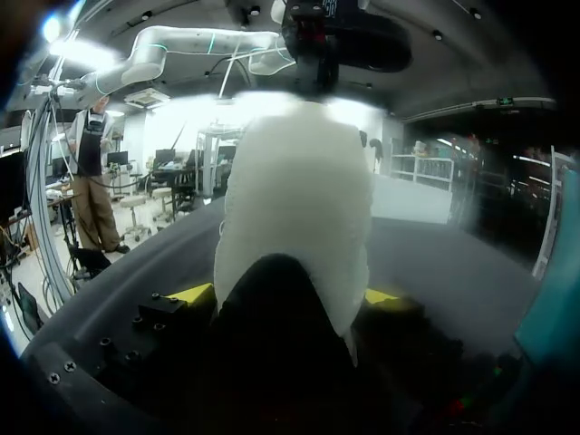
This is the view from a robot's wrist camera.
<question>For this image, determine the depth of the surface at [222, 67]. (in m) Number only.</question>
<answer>3.35</answer>
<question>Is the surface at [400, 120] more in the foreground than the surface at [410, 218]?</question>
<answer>no</answer>
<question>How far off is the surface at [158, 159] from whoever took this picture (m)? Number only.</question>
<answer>3.89</answer>
